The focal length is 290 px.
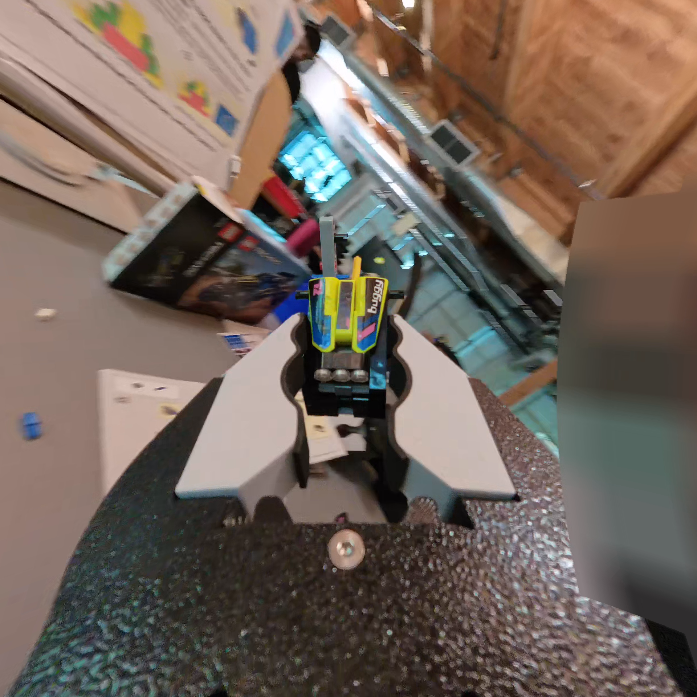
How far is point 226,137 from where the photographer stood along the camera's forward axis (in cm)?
37.7

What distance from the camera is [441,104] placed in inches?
158.63

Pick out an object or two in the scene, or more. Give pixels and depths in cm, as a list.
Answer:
- table (94, 339): 25.4 cm

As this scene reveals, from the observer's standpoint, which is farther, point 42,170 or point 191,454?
point 42,170

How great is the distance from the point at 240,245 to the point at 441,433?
0.346 m

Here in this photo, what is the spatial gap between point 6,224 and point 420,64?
5791 millimetres

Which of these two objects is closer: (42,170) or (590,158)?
(42,170)

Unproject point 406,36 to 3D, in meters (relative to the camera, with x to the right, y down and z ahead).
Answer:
(0.641, -3.428, 3.216)

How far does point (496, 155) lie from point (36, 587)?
4566 millimetres

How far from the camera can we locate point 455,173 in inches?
144.10

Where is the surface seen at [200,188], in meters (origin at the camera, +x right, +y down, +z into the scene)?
(-0.152, -0.165, 0.302)

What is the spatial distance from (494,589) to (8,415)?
10.23 inches

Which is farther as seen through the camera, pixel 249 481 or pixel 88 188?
pixel 88 188

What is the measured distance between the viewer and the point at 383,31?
159.76 inches

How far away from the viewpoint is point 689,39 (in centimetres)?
185.4

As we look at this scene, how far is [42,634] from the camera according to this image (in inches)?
5.25

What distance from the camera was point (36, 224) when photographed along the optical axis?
0.282 meters

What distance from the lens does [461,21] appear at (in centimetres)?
320.7
